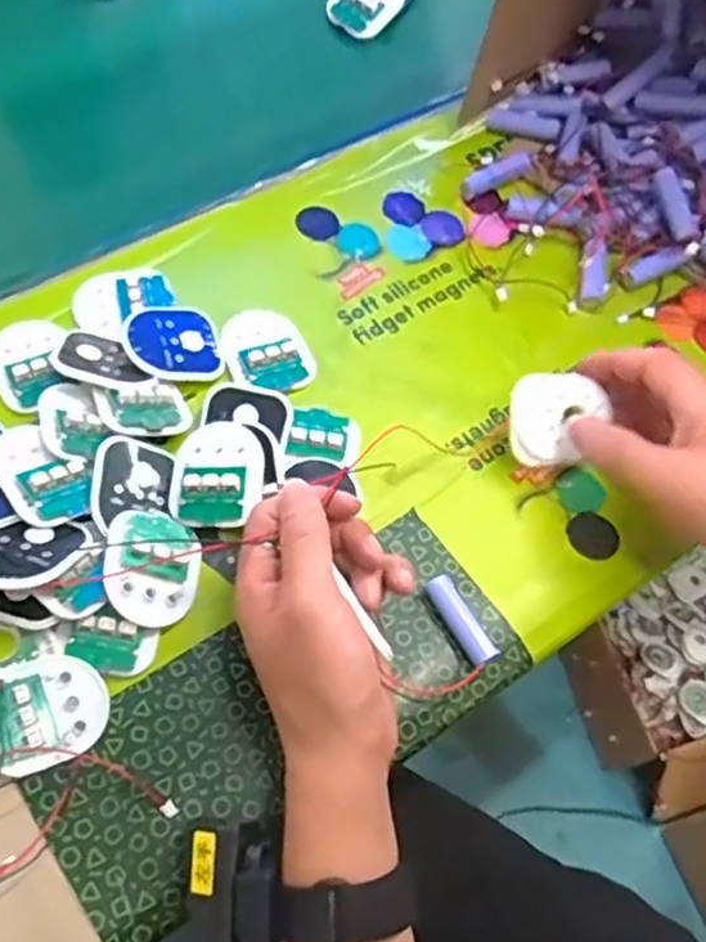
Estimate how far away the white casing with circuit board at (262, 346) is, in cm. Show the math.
Edges: (221, 351), (311, 352)
True span ~ 5.3 cm
Span in the image = sqrt((311 - 221)**2 + (352 - 351)**2) = 90 px
Focal length ~ 790 px
Distance from the camera = focal length * true span / span in the image = 790 * 5.3 / 90 = 46.5 cm
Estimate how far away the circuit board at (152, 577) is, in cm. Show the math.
Edges: (152, 510), (152, 629)
True span ~ 5.9 cm
Span in the image = 629 - 510 = 119 px
Distance from the camera = focal length * true span / span in the image = 790 * 5.9 / 119 = 39.2 cm
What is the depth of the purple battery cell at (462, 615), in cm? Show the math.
Edges: (432, 579), (488, 663)
True span ~ 5.2 cm
Span in the image = sqrt((488 - 432)**2 + (663 - 579)**2) = 101 px
Distance from the camera = focal length * true span / span in the image = 790 * 5.2 / 101 = 40.7 cm
